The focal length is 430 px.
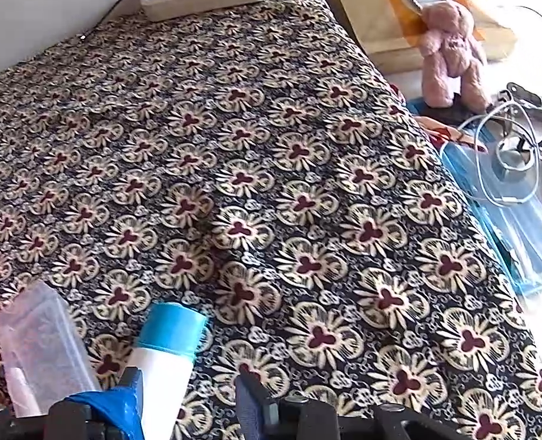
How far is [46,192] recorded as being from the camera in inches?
14.16

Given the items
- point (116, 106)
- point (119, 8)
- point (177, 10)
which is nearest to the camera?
point (116, 106)

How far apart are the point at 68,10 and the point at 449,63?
1.739 feet

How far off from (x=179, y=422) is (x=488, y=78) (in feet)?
1.78

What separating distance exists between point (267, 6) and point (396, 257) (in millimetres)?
356

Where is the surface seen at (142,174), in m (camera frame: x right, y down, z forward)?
(-0.105, -0.039, 0.351)

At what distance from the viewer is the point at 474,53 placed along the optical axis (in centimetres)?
50.5

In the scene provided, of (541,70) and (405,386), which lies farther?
(541,70)

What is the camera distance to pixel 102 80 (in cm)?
46.3

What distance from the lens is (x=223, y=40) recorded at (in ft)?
1.51

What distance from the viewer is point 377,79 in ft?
1.26

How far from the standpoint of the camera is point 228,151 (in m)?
0.35

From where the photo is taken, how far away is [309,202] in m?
0.30

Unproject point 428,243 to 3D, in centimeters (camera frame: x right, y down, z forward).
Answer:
(10.1, 1.3, 26.9)

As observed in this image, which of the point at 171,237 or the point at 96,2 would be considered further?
the point at 96,2

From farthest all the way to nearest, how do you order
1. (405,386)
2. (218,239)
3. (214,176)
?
1. (214,176)
2. (218,239)
3. (405,386)

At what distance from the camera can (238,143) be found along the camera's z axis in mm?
353

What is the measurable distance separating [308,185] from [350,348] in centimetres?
12.4

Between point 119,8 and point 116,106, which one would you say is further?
point 119,8

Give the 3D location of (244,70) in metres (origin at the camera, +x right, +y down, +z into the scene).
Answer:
(-0.022, -0.147, 0.416)

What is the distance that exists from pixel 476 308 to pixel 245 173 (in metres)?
0.19

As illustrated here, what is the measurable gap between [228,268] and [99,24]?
0.49 m

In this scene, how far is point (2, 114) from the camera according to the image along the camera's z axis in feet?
1.58
